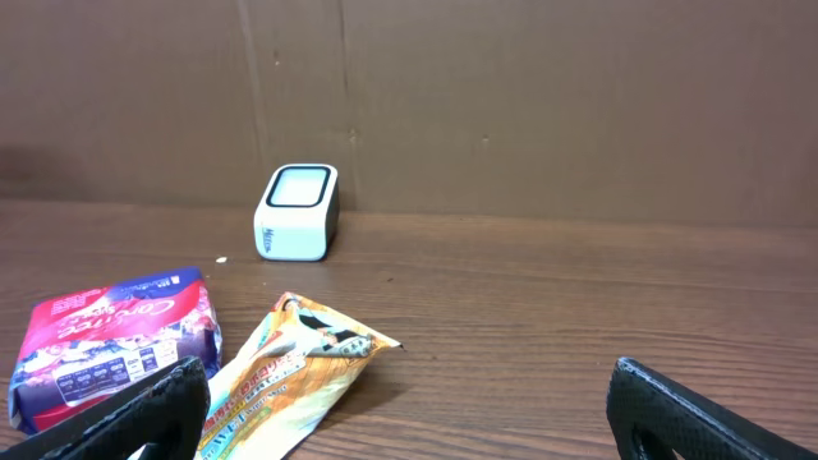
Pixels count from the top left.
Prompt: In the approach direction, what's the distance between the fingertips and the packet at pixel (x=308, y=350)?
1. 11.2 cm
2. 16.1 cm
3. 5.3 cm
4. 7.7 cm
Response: 2.

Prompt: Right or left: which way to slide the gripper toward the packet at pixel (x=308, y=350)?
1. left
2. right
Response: 1.

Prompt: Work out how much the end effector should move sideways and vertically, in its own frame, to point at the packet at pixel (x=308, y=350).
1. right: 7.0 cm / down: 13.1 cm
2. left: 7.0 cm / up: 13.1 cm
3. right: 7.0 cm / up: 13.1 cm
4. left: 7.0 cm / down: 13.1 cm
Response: 4.

